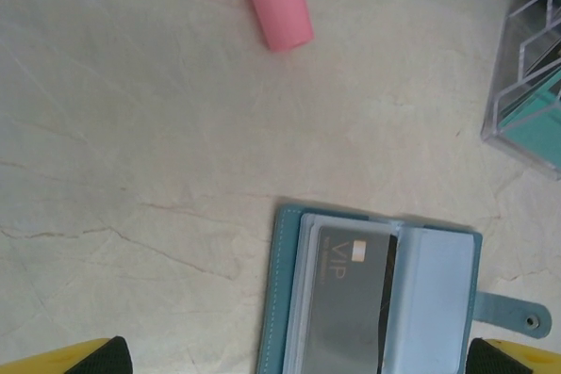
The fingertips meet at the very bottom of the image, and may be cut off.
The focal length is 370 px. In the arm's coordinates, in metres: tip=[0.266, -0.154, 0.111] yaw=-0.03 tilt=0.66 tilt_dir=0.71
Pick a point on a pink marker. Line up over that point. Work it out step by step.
Pink marker: pixel (283, 12)
Going straight down, the gripper lands at: (197, 289)
Offset right in the image ~ 0.033 m
Offset up in the image ~ 0.125 m
Image right, in the arm's axes = (cos(yaw), sin(yaw)) = (cos(-0.03), sin(-0.03)) = (1.000, -0.030)
Image up, in the arm's axes = (-sin(yaw), cos(yaw)) = (0.030, 1.000)
Move = offset right * image right + offset up * image up = 0.033 * (1.000, -0.030) + 0.125 * (0.030, 1.000) = (0.037, 0.124) m
New position = tip + move = (0.266, -0.154) + (0.037, 0.124) = (0.303, -0.030) m
Length of the move = sqrt(0.037**2 + 0.124**2) = 0.129 m
Already lined up (within 0.02 m)? 0.129 >= 0.02, so no
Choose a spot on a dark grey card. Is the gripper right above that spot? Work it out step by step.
Dark grey card: pixel (341, 344)
Going straight down, the gripper lands at: (197, 289)
Offset right in the image ~ 0.075 m
Offset up in the image ~ -0.037 m
Image right, in the arm's axes = (cos(yaw), sin(yaw)) = (cos(-0.03), sin(-0.03)) = (1.000, -0.030)
Image up, in the arm's axes = (-sin(yaw), cos(yaw)) = (0.030, 1.000)
Move = offset right * image right + offset up * image up = 0.075 * (1.000, -0.030) + (-0.037) * (0.030, 1.000) = (0.074, -0.039) m
New position = tip + move = (0.266, -0.154) + (0.074, -0.039) = (0.340, -0.193) m
Length of the move = sqrt(0.074**2 + (-0.039)**2) = 0.084 m
Lined up (within 0.02 m)? 0.084 >= 0.02, so no
